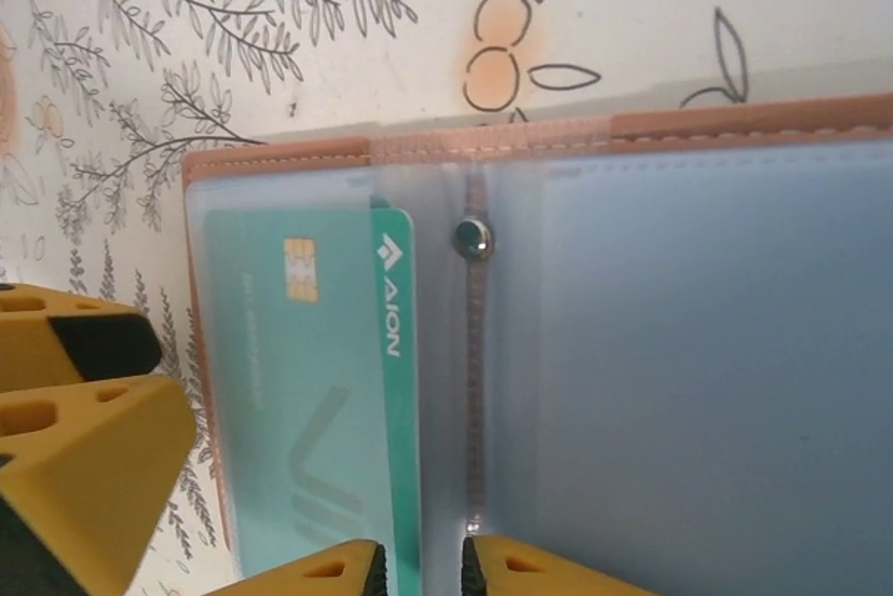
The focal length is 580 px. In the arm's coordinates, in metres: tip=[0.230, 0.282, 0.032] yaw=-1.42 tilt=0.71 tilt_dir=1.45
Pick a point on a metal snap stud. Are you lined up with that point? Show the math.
Metal snap stud: pixel (470, 238)
Spot straight below the gripper: (475, 527)
Offset right in the image ≈ -0.001 m
Offset up in the image ≈ 0.051 m
Image right, in the arm's axes = (cos(yaw), sin(yaw)) = (cos(-1.42), sin(-1.42)) = (0.150, -0.989)
Image up, in the arm's axes = (-sin(yaw), cos(yaw)) = (0.989, 0.150)
Move = offset right · image right + offset up · image up = -0.001 · (0.150, -0.989) + 0.051 · (0.989, 0.150) = (0.050, 0.009) m
Target = tip + move = (0.230, 0.282) + (0.050, 0.009) = (0.280, 0.291) m
Distance to move = √(0.050² + 0.009²) = 0.051 m
Lined up (within 0.02 m)? 0.051 ≥ 0.02, so no
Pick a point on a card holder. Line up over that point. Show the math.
Card holder: pixel (538, 136)
Spot straight below the gripper: (475, 527)
Offset right in the image ≈ 0.008 m
Offset up in the image ≈ 0.066 m
Image right, in the arm's axes = (cos(yaw), sin(yaw)) = (cos(-1.42), sin(-1.42)) = (0.150, -0.989)
Image up, in the arm's axes = (-sin(yaw), cos(yaw)) = (0.989, 0.150)
Move = offset right · image right + offset up · image up = 0.008 · (0.150, -0.989) + 0.066 · (0.989, 0.150) = (0.066, 0.002) m
Target = tip + move = (0.230, 0.282) + (0.066, 0.002) = (0.296, 0.284) m
Distance to move = √(0.066² + 0.002²) = 0.066 m
Lined up to begin with (within 0.02 m)? 0.066 ≥ 0.02, so no
